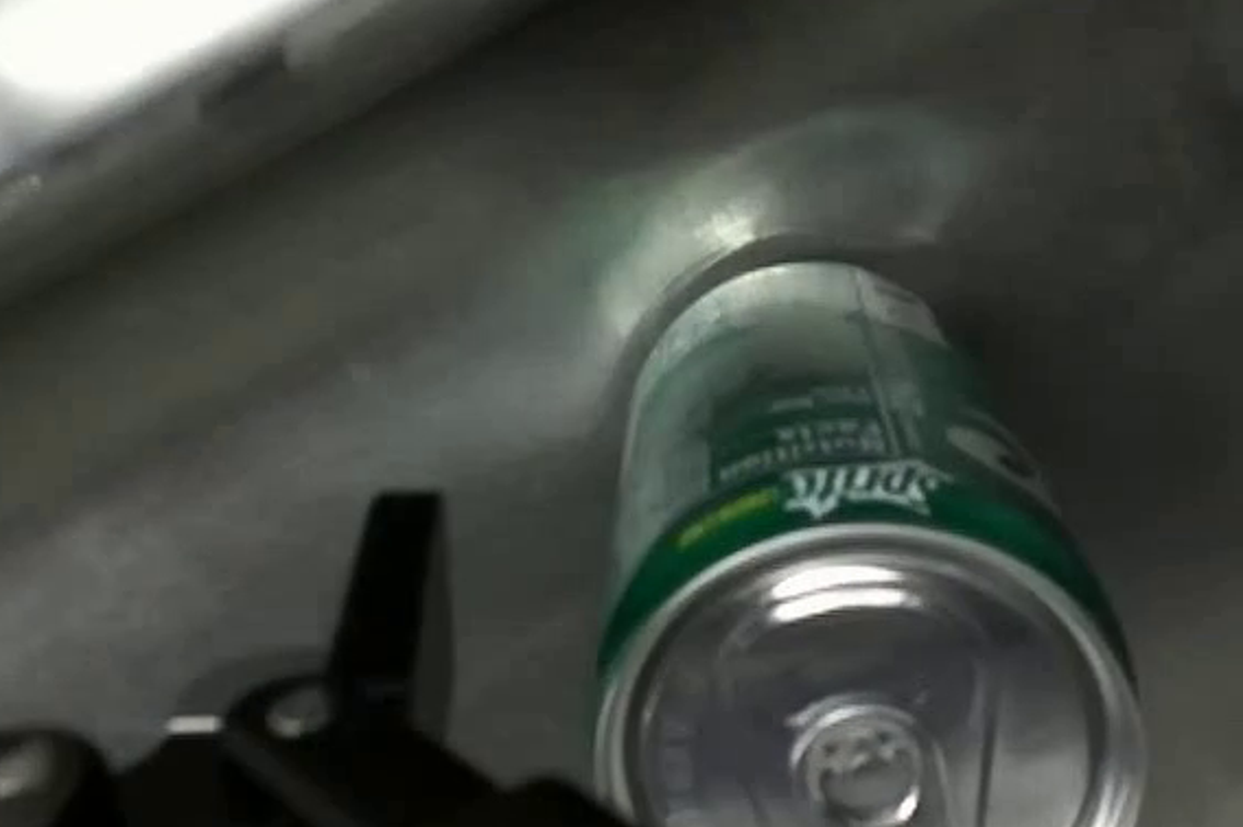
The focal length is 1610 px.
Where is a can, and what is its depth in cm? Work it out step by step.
Pixel: (869, 734)
Edge pixels: (616, 588), (1101, 588)
Size in the image = 1101 - 616 = 485 px
True size: about 4.9 cm
Distance from the camera = focal length * true size / size in the image = 1610 * 4.9 / 485 = 16.3 cm
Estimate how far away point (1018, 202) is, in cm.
23.1
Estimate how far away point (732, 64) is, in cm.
22.8
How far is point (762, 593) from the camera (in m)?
0.160
